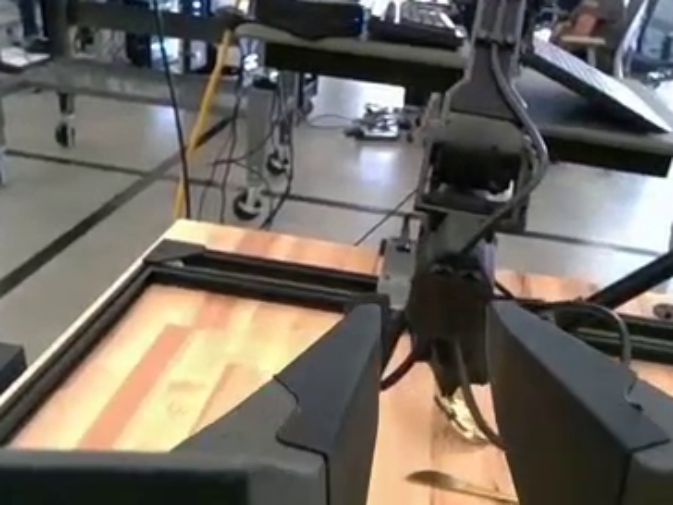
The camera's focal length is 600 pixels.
<question>is the point at x=63, y=215 nearer to camera compared to the point at x=2, y=387
1. Yes
2. No</question>
<answer>2. No</answer>
<question>Let me know whether the point at x=542, y=315 is farther from the camera than 40 centimetres.
1. Yes
2. No</question>
<answer>1. Yes</answer>
<question>Estimate the camera's range to the point at x=466, y=369.
1. 46.5 centimetres
2. 93.8 centimetres
3. 11.4 centimetres
4. 23.0 centimetres</question>
<answer>1. 46.5 centimetres</answer>
<question>Could you estimate how far the point at x=476, y=300 is from the camera?
1. 40.5 centimetres
2. 25.2 centimetres</question>
<answer>1. 40.5 centimetres</answer>
<question>Checking: how far is the point at x=622, y=37 from my camera right now?
1. 337.4 centimetres
2. 1396.5 centimetres
3. 686.4 centimetres</question>
<answer>1. 337.4 centimetres</answer>
